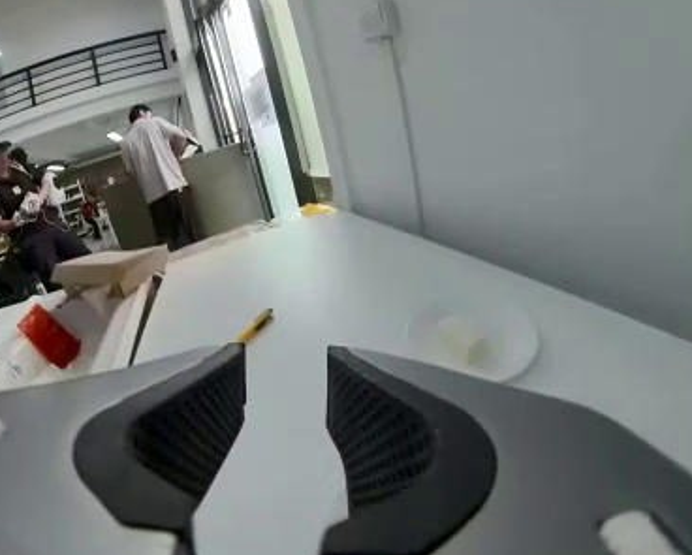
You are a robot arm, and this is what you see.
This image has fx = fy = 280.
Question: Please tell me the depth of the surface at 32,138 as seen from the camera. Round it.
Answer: 8ft.

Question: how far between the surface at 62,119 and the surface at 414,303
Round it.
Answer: 18ft.

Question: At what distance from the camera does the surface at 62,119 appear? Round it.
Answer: 9ft.

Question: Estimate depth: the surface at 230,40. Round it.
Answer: 6ft.

